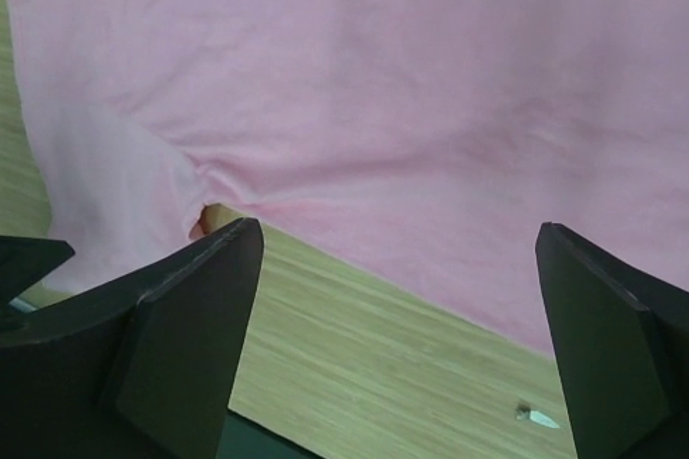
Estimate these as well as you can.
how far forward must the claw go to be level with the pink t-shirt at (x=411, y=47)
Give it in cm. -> About 15.8 cm
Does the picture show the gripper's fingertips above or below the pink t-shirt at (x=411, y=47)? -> Below
